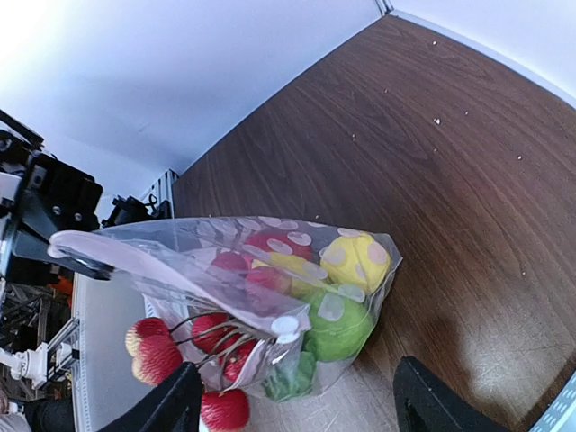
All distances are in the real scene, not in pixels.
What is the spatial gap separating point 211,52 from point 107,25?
247 mm

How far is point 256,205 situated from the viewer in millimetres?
538

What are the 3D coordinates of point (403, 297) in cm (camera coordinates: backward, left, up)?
(-33.5, -13.1, -9.8)

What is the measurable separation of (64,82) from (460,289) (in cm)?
83.7

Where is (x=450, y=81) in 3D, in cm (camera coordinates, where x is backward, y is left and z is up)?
(-43.1, -26.4, 22.2)

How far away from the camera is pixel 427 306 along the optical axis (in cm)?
31.4

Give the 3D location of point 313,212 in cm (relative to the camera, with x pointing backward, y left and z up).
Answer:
(-46.2, -3.2, 0.2)

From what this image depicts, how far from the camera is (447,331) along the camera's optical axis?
28.9cm

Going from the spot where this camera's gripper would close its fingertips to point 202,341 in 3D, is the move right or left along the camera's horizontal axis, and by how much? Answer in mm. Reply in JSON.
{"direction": "left", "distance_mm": 64}

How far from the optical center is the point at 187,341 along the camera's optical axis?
19.3 cm

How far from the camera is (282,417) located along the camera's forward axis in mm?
337

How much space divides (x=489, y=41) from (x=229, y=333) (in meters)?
0.60

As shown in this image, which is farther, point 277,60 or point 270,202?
point 277,60

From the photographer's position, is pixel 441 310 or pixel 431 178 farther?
pixel 431 178

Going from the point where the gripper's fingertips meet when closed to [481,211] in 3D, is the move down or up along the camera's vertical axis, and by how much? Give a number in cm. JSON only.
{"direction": "up", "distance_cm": 5.7}

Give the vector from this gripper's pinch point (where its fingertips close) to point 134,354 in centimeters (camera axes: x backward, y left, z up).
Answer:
(-8.6, 11.2, -4.3)

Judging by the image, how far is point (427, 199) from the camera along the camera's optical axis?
0.37m

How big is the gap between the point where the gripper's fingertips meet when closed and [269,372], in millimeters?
116

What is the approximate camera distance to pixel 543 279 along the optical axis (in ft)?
0.82

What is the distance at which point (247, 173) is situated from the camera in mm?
594

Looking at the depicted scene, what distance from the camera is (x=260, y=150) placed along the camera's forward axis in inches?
23.82

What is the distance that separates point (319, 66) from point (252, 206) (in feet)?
1.20

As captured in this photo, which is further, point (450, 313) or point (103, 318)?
point (103, 318)

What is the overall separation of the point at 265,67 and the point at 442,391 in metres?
0.73

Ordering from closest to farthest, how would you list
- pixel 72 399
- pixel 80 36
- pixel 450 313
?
pixel 450 313 < pixel 80 36 < pixel 72 399

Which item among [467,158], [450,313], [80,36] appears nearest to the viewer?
[450,313]

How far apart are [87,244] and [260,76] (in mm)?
644
